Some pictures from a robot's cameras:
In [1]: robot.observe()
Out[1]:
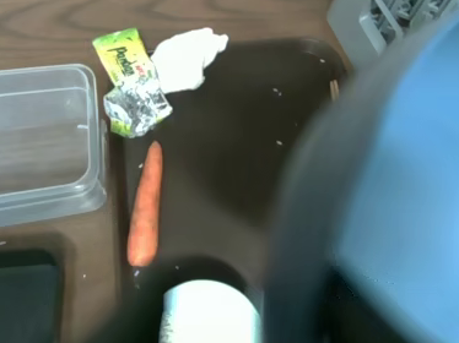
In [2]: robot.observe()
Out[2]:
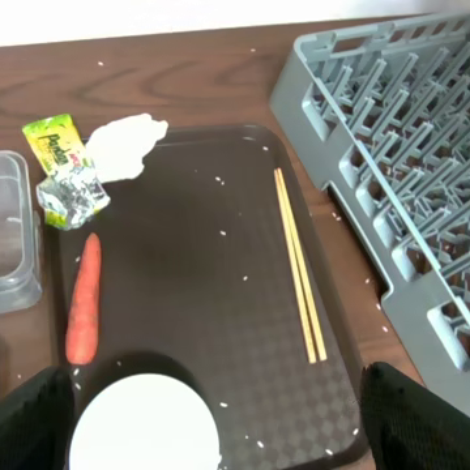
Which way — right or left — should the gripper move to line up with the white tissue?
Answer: left
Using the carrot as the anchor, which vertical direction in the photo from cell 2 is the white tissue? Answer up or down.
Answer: up
